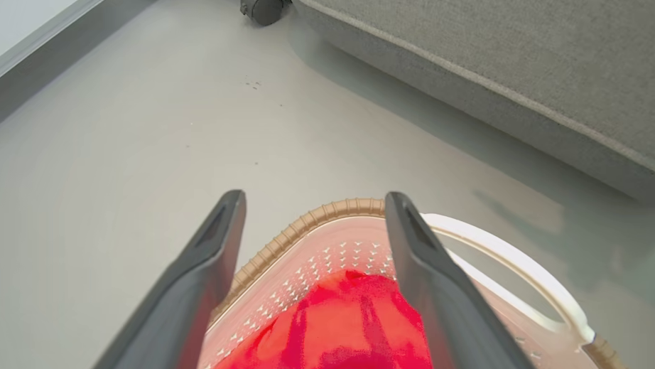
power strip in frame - No.
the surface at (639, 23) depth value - 0.223 metres.
